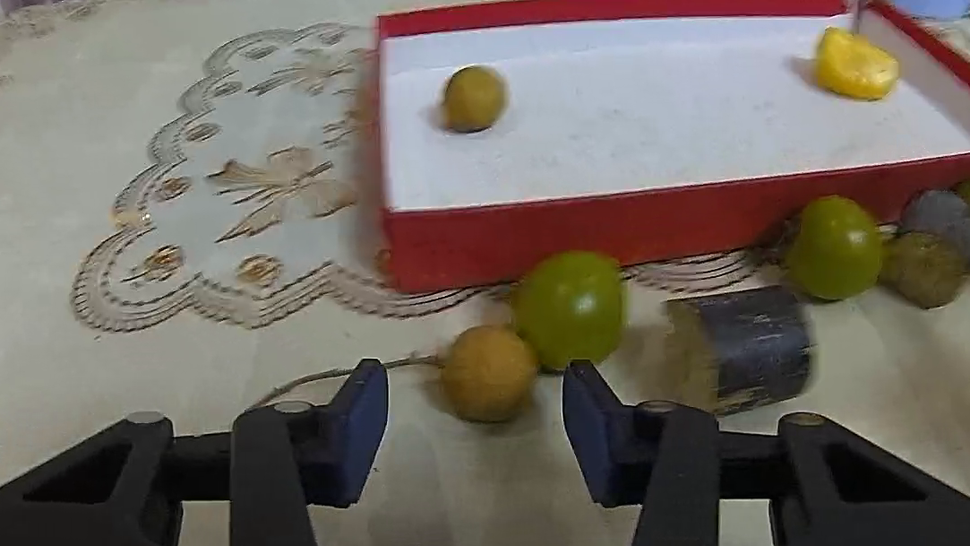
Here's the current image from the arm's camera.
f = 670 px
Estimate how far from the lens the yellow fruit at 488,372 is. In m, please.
0.174 meters

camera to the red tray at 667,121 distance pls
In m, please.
0.308 meters

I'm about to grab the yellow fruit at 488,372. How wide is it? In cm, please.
2.4 centimeters

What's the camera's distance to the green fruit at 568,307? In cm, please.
18.2 centimeters

